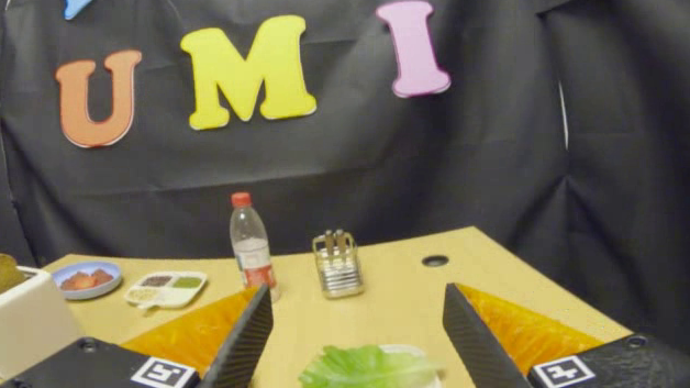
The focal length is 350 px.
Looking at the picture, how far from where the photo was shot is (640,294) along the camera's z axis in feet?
1.979

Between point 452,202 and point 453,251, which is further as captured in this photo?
point 452,202

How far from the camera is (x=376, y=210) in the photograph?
0.985 m

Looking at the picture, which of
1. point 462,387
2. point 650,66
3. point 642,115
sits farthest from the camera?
point 642,115

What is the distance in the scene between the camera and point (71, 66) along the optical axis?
793 millimetres

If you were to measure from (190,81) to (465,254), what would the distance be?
84.9 centimetres

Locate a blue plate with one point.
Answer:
(87, 278)

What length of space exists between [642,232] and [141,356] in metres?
0.918

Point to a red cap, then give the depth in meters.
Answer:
[242,201], 0.570 meters

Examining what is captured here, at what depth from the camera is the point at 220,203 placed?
927 mm

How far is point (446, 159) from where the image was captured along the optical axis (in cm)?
96.9

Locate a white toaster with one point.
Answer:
(9, 322)

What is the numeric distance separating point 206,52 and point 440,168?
0.760m

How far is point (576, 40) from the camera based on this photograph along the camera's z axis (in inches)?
27.61

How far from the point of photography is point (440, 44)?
0.877 m

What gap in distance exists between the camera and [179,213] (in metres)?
0.918

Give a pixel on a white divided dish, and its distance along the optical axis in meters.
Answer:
[167,289], 0.631 meters

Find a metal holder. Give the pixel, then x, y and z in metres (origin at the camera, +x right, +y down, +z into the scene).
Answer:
(337, 264), at (-0.013, 0.140, 0.599)

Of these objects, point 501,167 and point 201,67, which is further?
point 501,167

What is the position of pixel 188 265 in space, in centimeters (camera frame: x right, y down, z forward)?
(-38.0, 21.5, 79.4)

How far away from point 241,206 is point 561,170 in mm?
872

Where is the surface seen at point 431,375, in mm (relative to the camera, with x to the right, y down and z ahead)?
(86, 233, 329)
